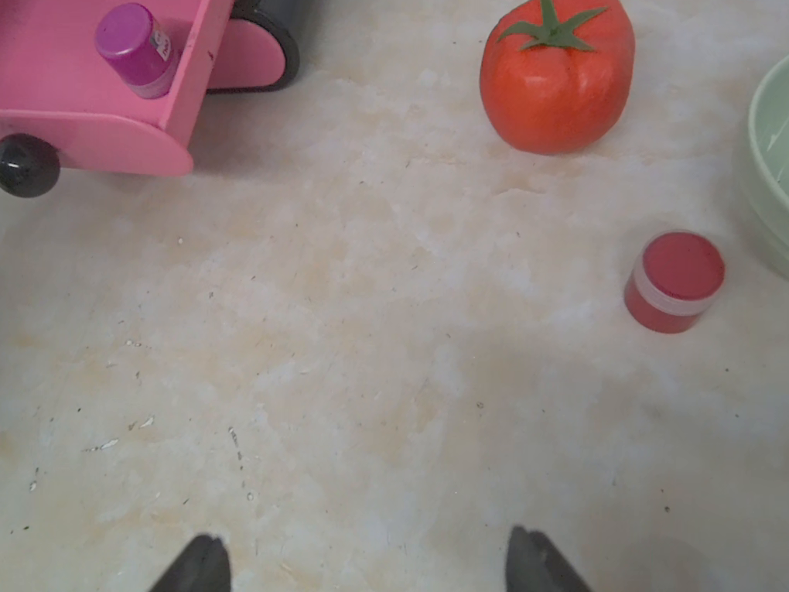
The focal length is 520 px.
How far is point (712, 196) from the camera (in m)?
0.26
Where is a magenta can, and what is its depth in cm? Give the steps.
Position in the image: (134, 43)
Opposite edges: (116, 71), (163, 30)
Span in the image = sqrt((163 - 116)^2 + (71 - 30)^2) = 62 px
Real span ≈ 3.0 cm
Distance = focal length * real span / span in the image = 520 * 3.0 / 62 = 25.2 cm
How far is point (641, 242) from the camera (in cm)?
25.7
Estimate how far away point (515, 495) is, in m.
0.22
